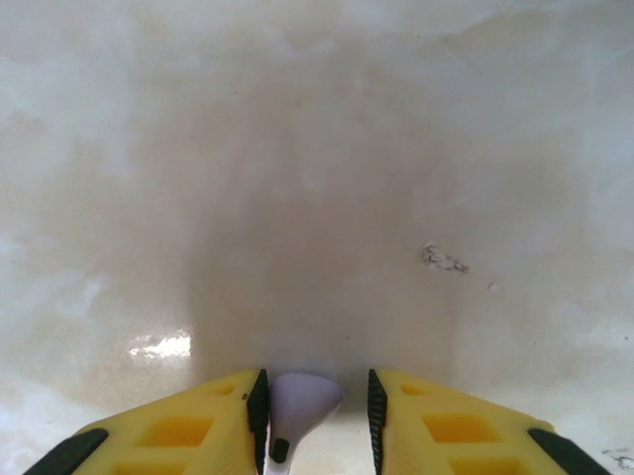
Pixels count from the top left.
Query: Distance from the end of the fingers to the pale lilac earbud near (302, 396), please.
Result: 0.6 centimeters.
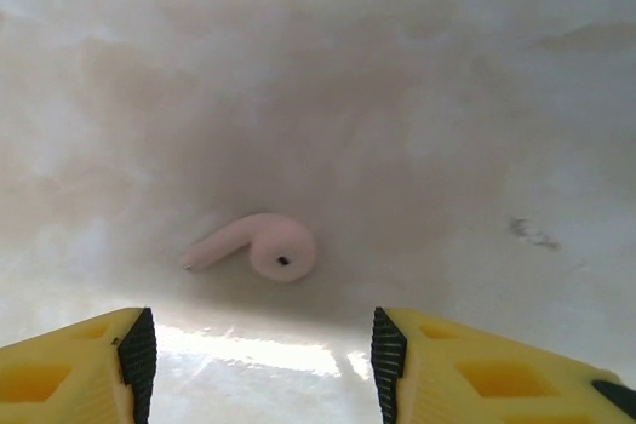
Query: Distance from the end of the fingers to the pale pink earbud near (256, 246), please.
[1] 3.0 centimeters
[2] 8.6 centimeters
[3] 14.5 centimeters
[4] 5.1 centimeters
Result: [1]
